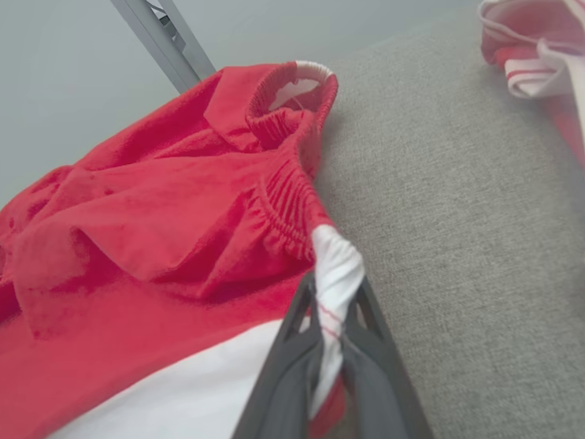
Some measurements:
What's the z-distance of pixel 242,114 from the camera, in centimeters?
Estimated at 22.4 cm.
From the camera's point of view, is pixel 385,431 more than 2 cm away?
yes
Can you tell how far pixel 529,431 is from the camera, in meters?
0.078 m, roughly.
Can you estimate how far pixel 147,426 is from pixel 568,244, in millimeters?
roughly 136 mm
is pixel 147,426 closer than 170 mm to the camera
yes
